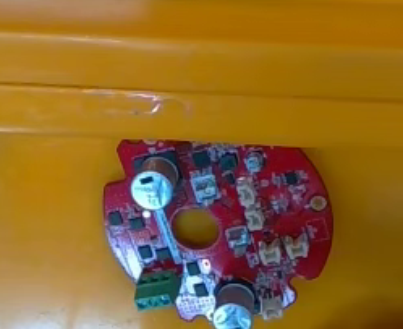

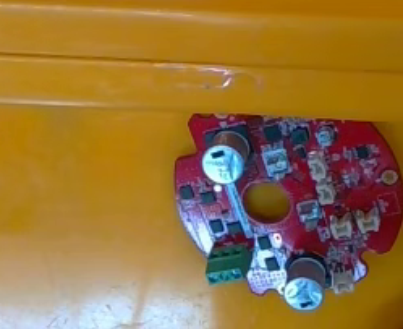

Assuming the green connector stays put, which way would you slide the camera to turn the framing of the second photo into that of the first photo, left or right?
right
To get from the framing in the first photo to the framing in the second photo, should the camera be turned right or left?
left
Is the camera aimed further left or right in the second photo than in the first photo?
left
